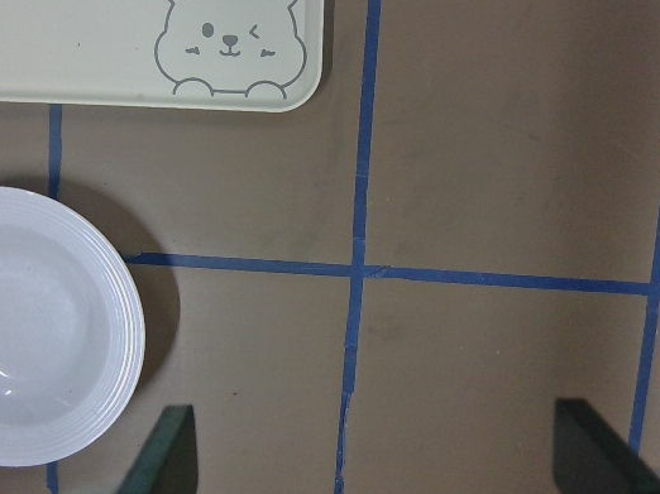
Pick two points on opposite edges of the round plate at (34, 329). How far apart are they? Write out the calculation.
Actual size ≈ 21.6 cm
Edges: (32, 193), (32, 464)
Size in the image = 464 - 193 = 271 px
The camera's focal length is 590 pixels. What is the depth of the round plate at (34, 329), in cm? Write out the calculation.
Distance from the camera = focal length * actual size / size in the image = 590 * 21.6 / 271 = 47.0 cm
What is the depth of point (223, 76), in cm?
45.0
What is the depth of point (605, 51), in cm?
44.4
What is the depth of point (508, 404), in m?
0.481
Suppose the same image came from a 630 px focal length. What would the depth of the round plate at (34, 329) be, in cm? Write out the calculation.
Distance from the camera = focal length * actual size / size in the image = 630 * 21.6 / 271 = 50.2 cm
